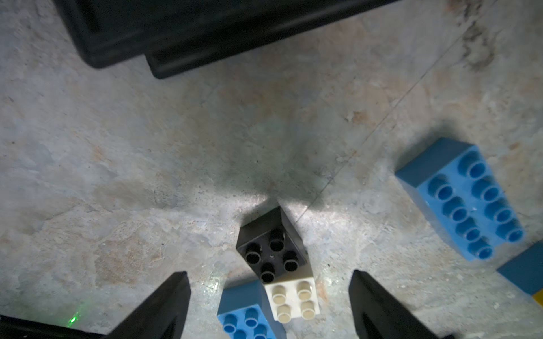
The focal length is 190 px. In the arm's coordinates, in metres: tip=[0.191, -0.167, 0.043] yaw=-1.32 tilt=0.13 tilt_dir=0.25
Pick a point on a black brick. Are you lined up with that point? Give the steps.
Black brick: at (271, 252)
Where the gripper would land: (268, 254)
Offset right in the image ≈ 0.001 m
Offset up in the image ≈ 0.002 m
Image right, in the arm's axes = (cos(yaw), sin(yaw)) = (cos(-1.32), sin(-1.32)) = (0.248, -0.969)
Image up, in the arm's axes = (-sin(yaw), cos(yaw)) = (0.969, 0.248)
Move = offset right · image right + offset up · image up = 0.001 · (0.248, -0.969) + 0.002 · (0.969, 0.248) = (0.002, 0.000) m
Target = tip + move = (0.191, -0.167) + (0.002, 0.000) = (0.193, -0.167) m
Length of the move = √(0.002² + 0.000²) = 0.002 m
Lined up (within 0.02 m)? 0.002 < 0.02, so yes
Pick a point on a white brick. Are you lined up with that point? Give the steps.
White brick: at (293, 302)
Where the gripper would land: (268, 254)
Offset right in the image ≈ 0.017 m
Offset up in the image ≈ -0.036 m
Image right, in the arm's axes = (cos(yaw), sin(yaw)) = (cos(-1.32), sin(-1.32)) = (0.248, -0.969)
Image up, in the arm's axes = (-sin(yaw), cos(yaw)) = (0.969, 0.248)
Move = offset right · image right + offset up · image up = 0.017 · (0.248, -0.969) + (-0.036) · (0.969, 0.248) = (-0.031, -0.025) m
Target = tip + move = (0.191, -0.167) + (-0.031, -0.025) = (0.160, -0.192) m
Length of the move = √((-0.031)² + (-0.025)²) = 0.040 m
Lined up (within 0.02 m)? 0.040 ≥ 0.02, so no
